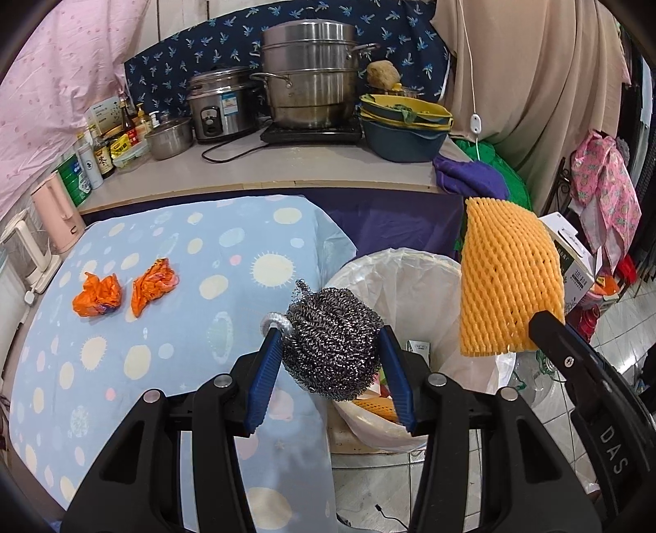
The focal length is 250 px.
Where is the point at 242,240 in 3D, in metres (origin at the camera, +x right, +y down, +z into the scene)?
(-0.146, -0.042, 0.405)

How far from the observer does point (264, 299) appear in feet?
1.082

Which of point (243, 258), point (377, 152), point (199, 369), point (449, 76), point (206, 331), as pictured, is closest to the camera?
point (199, 369)

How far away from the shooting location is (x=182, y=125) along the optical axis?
0.656 m

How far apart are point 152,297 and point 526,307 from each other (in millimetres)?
423

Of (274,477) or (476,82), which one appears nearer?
(274,477)

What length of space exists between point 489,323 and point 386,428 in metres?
0.138

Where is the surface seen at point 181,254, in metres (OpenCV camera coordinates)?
(-0.259, -0.019, 0.387)

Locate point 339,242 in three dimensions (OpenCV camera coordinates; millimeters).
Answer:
(24, -52, 572)

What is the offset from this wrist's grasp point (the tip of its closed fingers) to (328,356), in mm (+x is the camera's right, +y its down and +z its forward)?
(0, 5, -23)

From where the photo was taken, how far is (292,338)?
0.115 metres

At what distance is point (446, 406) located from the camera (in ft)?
0.201

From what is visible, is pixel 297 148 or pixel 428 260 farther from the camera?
pixel 297 148

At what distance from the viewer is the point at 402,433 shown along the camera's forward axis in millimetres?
187

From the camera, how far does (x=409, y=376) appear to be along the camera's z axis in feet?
0.258

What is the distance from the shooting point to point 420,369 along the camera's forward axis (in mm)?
83

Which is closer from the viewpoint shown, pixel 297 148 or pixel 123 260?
pixel 123 260

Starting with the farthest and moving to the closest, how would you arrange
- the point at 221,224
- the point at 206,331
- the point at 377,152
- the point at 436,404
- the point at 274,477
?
the point at 377,152 > the point at 221,224 > the point at 206,331 > the point at 274,477 > the point at 436,404

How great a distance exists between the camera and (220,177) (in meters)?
0.528

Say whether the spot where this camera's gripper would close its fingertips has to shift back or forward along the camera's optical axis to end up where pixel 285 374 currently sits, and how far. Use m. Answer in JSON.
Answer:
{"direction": "forward", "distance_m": 0.131}

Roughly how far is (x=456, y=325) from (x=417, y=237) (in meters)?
0.401

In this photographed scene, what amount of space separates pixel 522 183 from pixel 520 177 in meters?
0.207

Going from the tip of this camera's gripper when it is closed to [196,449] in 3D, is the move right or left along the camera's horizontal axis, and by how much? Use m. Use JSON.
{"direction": "left", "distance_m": 0.033}

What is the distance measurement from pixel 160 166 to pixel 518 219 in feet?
2.957

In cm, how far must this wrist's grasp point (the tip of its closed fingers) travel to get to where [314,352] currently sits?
2.3

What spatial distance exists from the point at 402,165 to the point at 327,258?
0.289 metres

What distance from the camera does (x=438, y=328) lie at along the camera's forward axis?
393 mm
